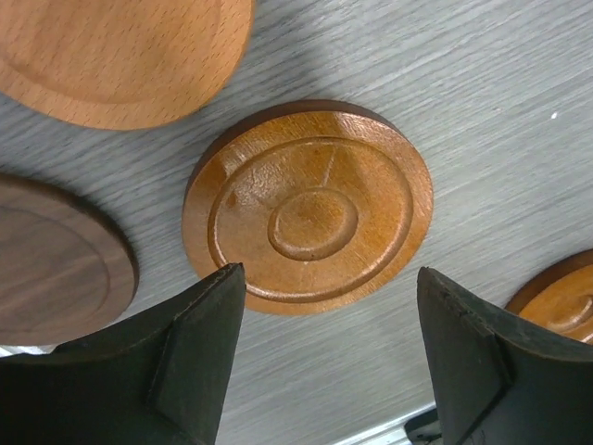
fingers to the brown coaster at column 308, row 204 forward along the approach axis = 3.4 cm
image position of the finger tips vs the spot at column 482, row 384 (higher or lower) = higher
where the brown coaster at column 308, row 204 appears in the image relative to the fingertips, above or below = above
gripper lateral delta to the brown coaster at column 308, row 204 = 0.9 cm to the left
